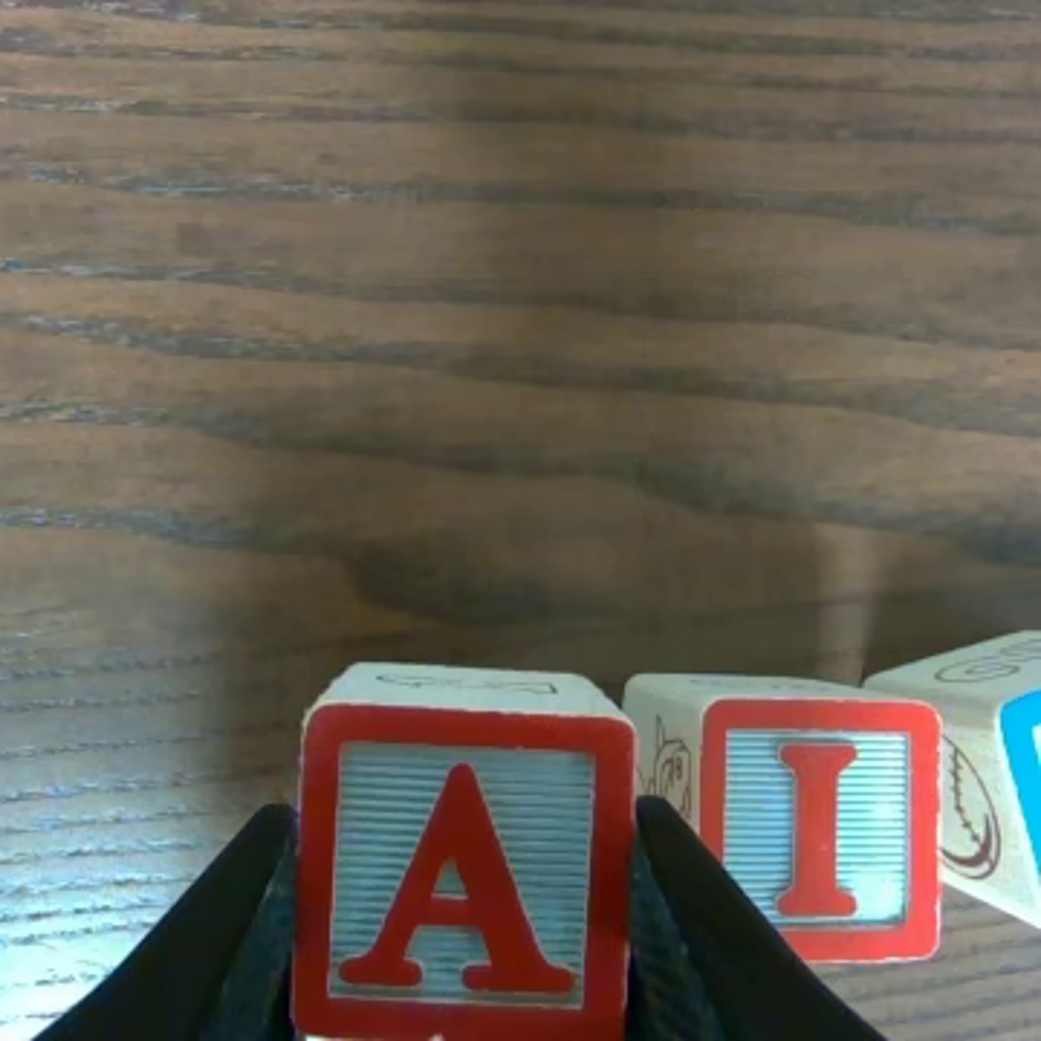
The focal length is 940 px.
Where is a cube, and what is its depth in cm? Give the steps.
Pixel: (467, 761)
Edges: (298, 847), (627, 862)
Apparent span = sqrt((627 - 298)^2 + (862 - 847)^2) = 329 px
Physical span ≈ 2.9 cm
Depth = focal length * physical span / apparent span = 940 * 2.9 / 329 = 8.3 cm
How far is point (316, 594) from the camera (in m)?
0.13
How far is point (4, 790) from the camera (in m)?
0.12
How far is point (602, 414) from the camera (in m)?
0.14
